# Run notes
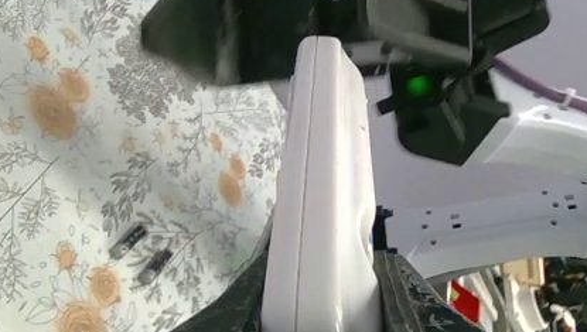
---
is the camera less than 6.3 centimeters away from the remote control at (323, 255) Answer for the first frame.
no
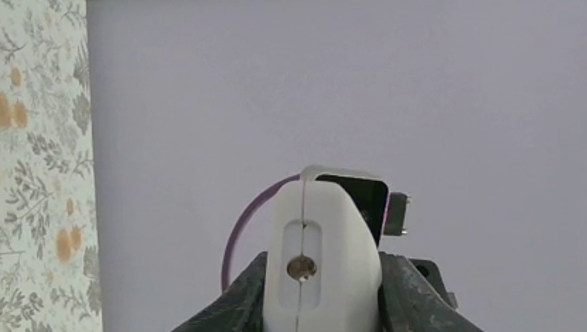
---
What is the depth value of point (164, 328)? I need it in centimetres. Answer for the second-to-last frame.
roughly 50.1 centimeters
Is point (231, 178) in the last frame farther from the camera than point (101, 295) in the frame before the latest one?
yes
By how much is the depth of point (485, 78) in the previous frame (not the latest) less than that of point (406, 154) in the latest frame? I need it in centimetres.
45.0 centimeters
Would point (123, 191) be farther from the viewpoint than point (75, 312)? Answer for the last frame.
yes
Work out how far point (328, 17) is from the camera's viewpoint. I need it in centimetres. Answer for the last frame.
roughly 90.2 centimeters
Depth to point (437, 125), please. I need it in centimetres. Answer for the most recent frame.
roughly 86.2 centimeters
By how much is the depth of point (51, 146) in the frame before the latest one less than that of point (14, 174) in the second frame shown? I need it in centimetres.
14.8 centimeters
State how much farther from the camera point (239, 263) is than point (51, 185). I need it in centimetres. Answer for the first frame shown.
roughly 16.4 centimeters
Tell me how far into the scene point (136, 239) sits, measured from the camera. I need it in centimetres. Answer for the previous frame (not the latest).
roughly 51.2 centimeters
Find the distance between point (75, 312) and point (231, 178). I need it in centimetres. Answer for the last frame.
roughly 26.8 centimeters
